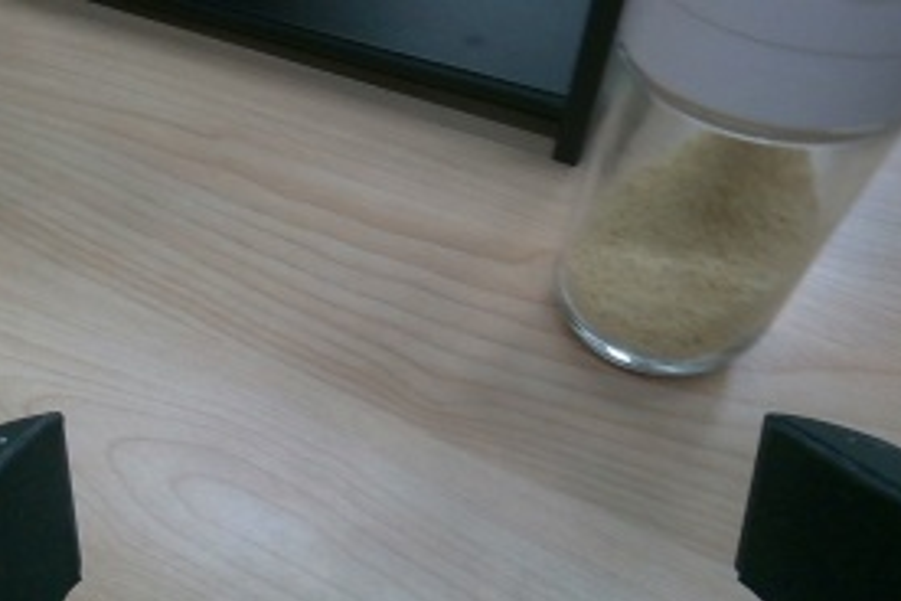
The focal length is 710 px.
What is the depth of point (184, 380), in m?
0.20
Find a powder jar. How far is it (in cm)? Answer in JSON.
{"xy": [765, 89], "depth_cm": 12.9}
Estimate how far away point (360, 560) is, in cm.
16.8
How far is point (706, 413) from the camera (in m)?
0.19
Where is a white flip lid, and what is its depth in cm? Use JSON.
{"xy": [817, 66], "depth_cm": 12.3}
